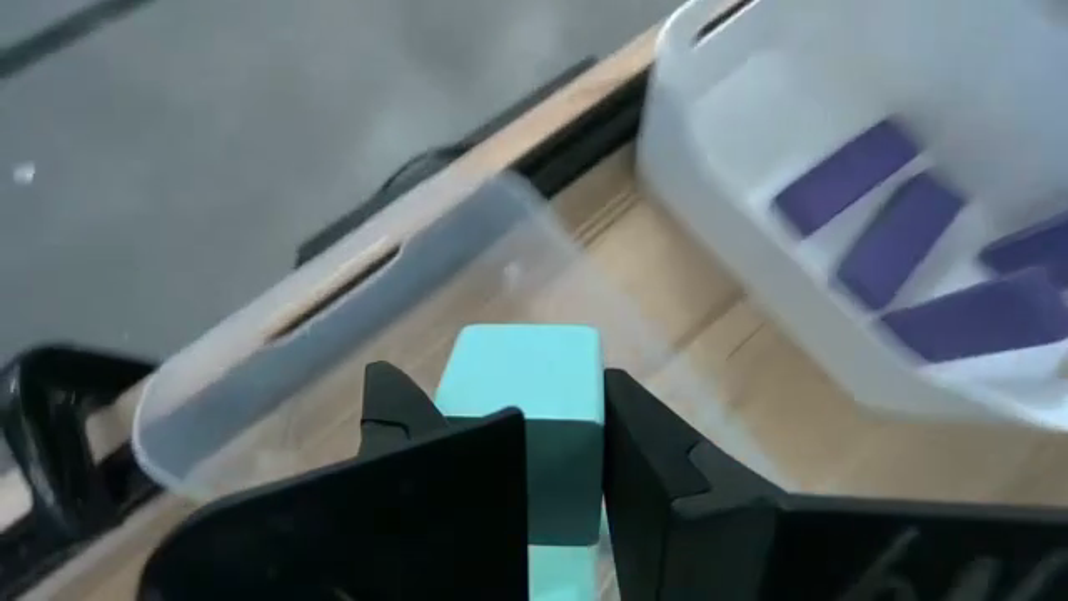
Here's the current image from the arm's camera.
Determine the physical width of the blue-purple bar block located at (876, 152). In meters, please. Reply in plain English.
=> For the blue-purple bar block located at (876, 152), the width is 0.024 meters.
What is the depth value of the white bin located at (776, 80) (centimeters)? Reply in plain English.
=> Seen from the camera, the white bin located at (776, 80) lies at a depth of 28.8 centimeters.
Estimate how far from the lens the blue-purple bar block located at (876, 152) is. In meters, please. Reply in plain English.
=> The distance from the camera to the blue-purple bar block located at (876, 152) is 0.260 meters.
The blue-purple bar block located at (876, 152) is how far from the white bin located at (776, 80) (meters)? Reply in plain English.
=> distance from the white bin located at (776, 80) to the blue-purple bar block located at (876, 152) is roughly 0.065 meters
